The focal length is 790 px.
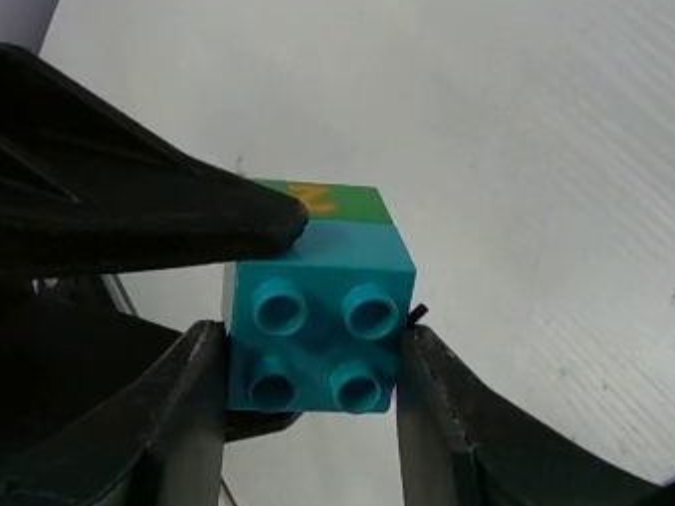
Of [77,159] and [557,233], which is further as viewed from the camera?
[557,233]

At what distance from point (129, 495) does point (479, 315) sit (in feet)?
0.905

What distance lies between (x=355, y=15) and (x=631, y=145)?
16.0 cm

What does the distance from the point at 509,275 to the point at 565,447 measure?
0.242 metres

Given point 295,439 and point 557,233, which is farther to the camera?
point 295,439

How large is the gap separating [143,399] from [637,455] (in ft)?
0.767

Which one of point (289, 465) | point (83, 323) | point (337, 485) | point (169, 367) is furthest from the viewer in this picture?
point (289, 465)

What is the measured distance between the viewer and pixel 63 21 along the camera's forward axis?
61.6 centimetres

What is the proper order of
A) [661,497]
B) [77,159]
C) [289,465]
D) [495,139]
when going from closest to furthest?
[661,497], [77,159], [495,139], [289,465]

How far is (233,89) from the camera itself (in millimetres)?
458

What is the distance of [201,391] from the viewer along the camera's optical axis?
4.40 inches

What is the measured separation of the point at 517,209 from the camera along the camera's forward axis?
0.323m

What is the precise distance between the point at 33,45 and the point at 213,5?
0.930 ft

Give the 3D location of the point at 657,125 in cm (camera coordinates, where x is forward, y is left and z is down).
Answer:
(28.3, -11.4, -4.6)

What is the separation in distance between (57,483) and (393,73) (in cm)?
31.9

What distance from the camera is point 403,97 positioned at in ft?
1.201

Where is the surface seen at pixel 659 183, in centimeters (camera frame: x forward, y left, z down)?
(28.3, -11.4, -2.5)

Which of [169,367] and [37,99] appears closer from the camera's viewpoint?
[169,367]

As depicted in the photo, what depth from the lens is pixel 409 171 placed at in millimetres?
364

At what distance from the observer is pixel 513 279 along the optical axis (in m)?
0.324

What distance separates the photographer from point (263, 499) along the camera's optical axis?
17.06 inches

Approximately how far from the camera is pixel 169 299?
49.9cm

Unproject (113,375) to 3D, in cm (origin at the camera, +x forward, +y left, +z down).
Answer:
(15.5, 4.4, 2.4)
